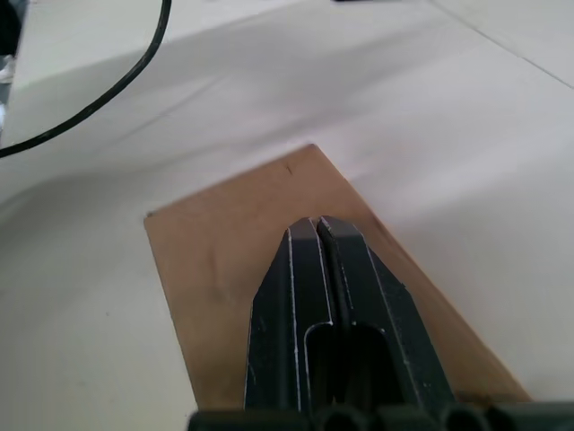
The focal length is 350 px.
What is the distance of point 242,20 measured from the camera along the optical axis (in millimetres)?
332

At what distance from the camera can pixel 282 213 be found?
11.5 centimetres

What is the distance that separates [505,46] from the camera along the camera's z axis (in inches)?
10.11

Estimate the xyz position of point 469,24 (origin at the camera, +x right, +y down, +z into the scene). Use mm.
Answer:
(147, -154, 280)

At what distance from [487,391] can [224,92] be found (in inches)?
9.76

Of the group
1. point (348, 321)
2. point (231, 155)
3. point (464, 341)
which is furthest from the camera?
point (231, 155)

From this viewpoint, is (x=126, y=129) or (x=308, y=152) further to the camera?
(x=126, y=129)

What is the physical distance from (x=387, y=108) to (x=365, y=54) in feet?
0.23

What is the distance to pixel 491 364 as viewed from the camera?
86mm

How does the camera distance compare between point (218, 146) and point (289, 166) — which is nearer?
point (289, 166)

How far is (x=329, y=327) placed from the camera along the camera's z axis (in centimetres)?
6.1

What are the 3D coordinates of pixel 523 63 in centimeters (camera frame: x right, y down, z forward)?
(16.4, -10.6, 24.2)

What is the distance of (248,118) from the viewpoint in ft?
0.80

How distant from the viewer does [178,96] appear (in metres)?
0.27

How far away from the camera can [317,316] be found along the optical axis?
6.2 centimetres

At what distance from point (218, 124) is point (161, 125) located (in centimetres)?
4.3

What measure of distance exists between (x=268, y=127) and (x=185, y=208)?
0.417ft

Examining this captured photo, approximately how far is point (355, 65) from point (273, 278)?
0.24m

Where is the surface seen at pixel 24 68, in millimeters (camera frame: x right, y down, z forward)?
(-255, -143, 339)

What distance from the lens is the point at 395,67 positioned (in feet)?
0.84

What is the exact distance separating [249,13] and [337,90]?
0.513ft

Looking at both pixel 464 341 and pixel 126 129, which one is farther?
pixel 126 129

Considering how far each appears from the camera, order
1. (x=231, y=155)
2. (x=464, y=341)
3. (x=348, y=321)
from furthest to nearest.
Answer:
1. (x=231, y=155)
2. (x=464, y=341)
3. (x=348, y=321)
